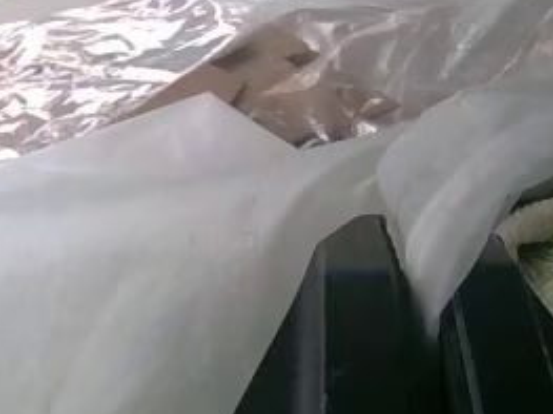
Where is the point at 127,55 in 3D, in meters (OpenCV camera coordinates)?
(-0.068, -0.069, 0.385)

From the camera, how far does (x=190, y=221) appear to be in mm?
110

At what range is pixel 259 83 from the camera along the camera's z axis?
353 mm

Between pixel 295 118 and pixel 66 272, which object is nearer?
pixel 66 272

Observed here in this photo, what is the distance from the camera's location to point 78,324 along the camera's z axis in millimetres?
108

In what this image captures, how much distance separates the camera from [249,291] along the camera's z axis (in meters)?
0.10

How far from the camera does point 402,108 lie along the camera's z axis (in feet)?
1.12

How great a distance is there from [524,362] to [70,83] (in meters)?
0.33

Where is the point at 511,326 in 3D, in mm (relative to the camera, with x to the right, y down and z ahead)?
(19, 10, 68)

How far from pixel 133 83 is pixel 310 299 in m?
0.30

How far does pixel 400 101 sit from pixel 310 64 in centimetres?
4.5

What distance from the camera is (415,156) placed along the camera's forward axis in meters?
0.10

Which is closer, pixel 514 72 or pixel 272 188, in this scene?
pixel 272 188

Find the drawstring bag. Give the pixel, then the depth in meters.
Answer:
(70, 379), 0.104 meters

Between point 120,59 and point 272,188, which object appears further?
point 120,59

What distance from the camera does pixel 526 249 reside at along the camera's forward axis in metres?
0.09

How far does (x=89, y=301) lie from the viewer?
0.11 metres
